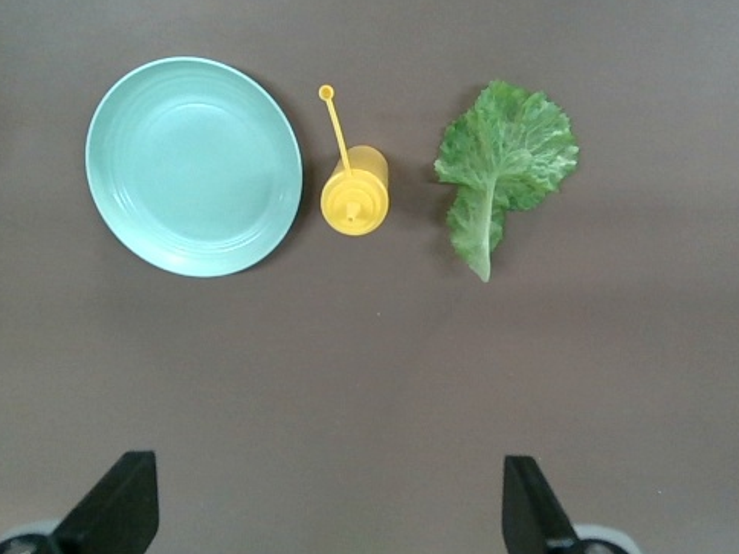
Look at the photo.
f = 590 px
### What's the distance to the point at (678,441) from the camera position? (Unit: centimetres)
61.8 cm.

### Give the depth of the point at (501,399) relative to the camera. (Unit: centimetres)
61.4 cm.

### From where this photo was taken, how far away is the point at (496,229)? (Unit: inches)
21.4 in.

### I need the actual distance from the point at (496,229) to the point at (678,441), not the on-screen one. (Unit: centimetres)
30.8 cm.

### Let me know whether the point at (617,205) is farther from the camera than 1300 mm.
No.

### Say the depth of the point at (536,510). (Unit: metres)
0.122 m.

